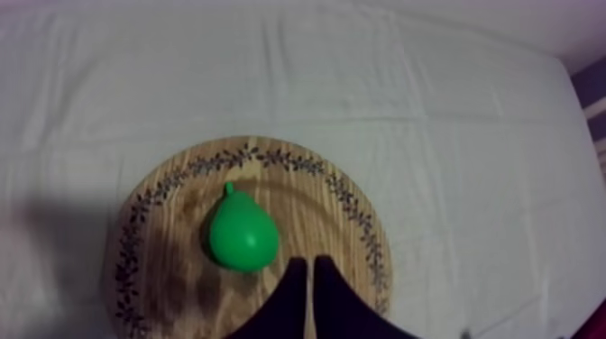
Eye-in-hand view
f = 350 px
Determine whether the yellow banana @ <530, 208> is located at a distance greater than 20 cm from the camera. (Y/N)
No yellow banana in view, so I can't say.
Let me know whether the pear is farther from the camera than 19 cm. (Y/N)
Y.
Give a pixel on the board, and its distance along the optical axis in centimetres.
<311, 194>, 40.4 cm
